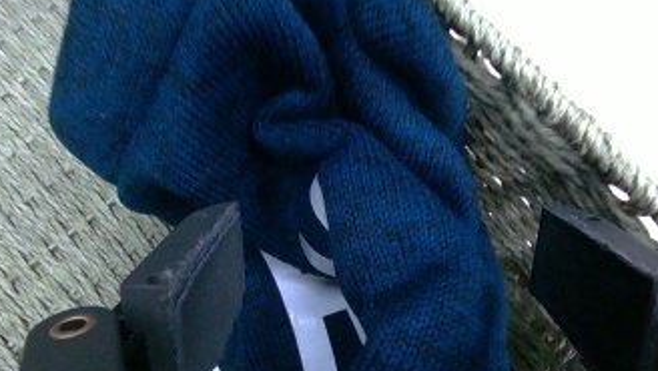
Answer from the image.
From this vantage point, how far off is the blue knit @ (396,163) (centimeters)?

11.3 centimeters.

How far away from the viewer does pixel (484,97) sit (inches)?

4.6 inches.

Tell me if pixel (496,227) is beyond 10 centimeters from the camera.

Yes.

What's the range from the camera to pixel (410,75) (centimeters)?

11.1 centimeters.

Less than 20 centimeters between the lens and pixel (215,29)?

Yes.

